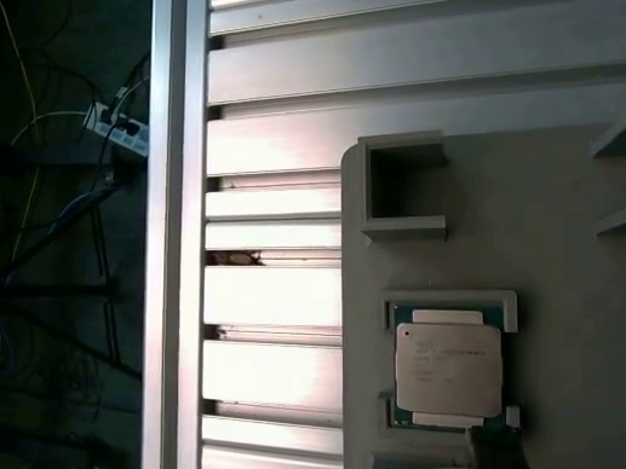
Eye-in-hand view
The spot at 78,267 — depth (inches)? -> Approximately 50.7 in.
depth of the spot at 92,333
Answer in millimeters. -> Somewhere near 1261 mm.
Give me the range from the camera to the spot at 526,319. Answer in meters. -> Its depth is about 0.220 m.
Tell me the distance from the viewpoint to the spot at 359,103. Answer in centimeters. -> The depth is 25.1 cm.
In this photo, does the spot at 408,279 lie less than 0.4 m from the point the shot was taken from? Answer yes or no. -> Yes.
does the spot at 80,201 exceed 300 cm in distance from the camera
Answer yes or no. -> No.
